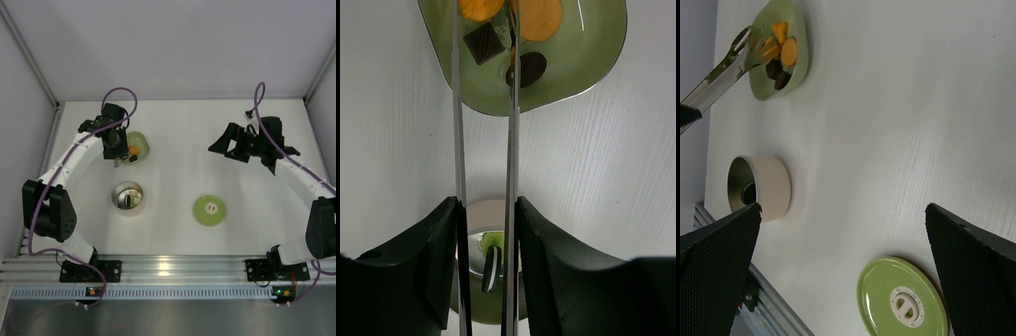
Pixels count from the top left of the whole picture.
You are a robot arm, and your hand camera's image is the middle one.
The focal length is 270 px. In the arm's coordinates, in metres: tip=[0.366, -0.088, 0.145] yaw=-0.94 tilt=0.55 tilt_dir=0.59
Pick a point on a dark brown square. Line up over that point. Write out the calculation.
Dark brown square: at (483, 42)
Spot straight below the gripper: (484, 146)
Offset right in the image ≈ 0.001 m
Offset up in the image ≈ 0.092 m
Image right, in the arm's axes = (cos(yaw), sin(yaw)) = (cos(-0.94), sin(-0.94)) = (0.590, -0.808)
Image up, in the arm's axes = (-sin(yaw), cos(yaw)) = (0.808, 0.590)
Move = offset right × image right + offset up × image up = 0.001 × (0.590, -0.808) + 0.092 × (0.808, 0.590) = (0.075, 0.053) m
Goal = tip + move = (0.366, -0.088) + (0.075, 0.053) = (0.441, -0.035) m
Length of the move = √(0.075² + 0.053²) = 0.092 m
Lined up before the move (within 0.02 m)? 0.092 ≥ 0.02, so no
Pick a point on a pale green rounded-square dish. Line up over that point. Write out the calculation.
Pale green rounded-square dish: at (585, 56)
Spot straight below the gripper: (484, 146)
Offset right in the image ≈ 0.085 m
Offset up in the image ≈ 0.081 m
Image right, in the arm's axes = (cos(yaw), sin(yaw)) = (cos(-0.94), sin(-0.94)) = (0.590, -0.808)
Image up, in the arm's axes = (-sin(yaw), cos(yaw)) = (0.808, 0.590)
Move = offset right × image right + offset up × image up = 0.085 × (0.590, -0.808) + 0.081 × (0.808, 0.590) = (0.116, -0.021) m
Goal = tip + move = (0.366, -0.088) + (0.116, -0.021) = (0.482, -0.109) m
Length of the move = √(0.116² + (-0.021)²) = 0.118 m
Lined up before the move (within 0.02 m)? 0.118 ≥ 0.02, so no
